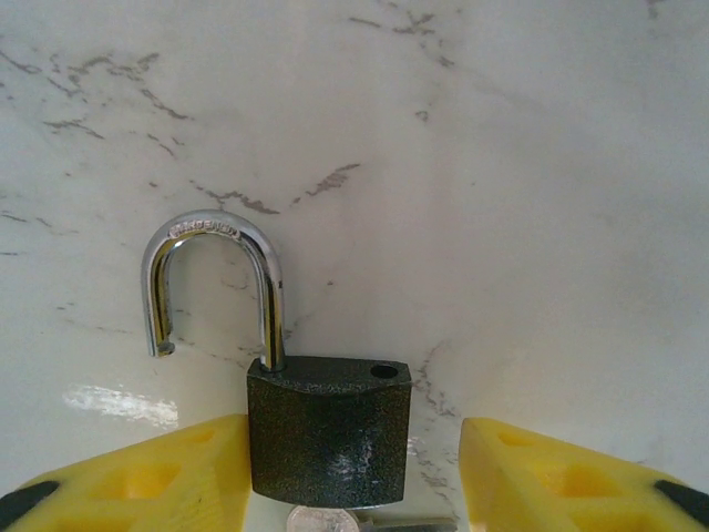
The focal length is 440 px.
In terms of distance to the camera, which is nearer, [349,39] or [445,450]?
[349,39]

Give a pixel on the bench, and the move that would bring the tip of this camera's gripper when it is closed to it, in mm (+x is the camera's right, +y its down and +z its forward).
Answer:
(532, 166), offset (34, -56, -9)

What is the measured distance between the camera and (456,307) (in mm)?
91

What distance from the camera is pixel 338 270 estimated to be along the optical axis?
8.7cm

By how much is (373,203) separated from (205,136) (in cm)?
3.3

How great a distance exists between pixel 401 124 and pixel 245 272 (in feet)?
0.135

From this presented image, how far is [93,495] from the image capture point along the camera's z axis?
0.062 m

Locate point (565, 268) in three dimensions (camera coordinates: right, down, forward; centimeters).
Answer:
(4.4, 0.0, 9.0)

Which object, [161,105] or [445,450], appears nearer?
[161,105]

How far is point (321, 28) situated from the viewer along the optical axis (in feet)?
0.247

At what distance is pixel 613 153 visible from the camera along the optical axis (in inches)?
3.30

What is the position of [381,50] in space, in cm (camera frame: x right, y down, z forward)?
(0.5, -3.9, 7.7)

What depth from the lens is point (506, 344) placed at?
9.4 centimetres

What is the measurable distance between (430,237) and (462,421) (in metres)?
0.041

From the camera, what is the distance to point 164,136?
0.079 m

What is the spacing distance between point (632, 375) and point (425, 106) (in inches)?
2.97

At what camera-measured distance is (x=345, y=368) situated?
0.089 metres

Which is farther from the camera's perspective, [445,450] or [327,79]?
[445,450]
